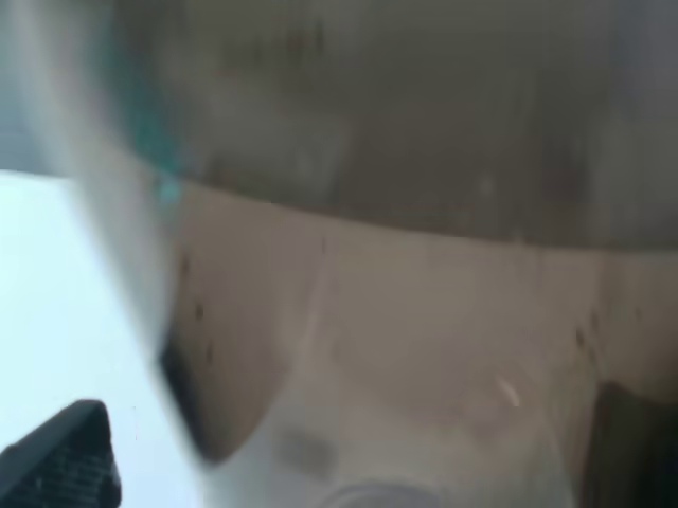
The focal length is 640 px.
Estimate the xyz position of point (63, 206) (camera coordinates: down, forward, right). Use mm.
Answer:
(-20, 265, -113)

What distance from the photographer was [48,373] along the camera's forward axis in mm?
243

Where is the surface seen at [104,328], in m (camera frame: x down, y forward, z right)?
(0.029, 0.257, -0.094)

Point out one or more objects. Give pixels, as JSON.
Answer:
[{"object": "bottle", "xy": [424, 275]}]

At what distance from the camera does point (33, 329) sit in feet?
0.837

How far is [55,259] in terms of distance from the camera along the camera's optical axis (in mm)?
263

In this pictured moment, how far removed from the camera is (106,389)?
241mm

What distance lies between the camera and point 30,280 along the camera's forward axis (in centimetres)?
26.1

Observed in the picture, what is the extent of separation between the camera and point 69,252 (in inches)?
10.40

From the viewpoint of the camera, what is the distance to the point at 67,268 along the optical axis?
0.263 meters

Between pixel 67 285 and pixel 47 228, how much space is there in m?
0.025

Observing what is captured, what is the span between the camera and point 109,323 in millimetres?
259
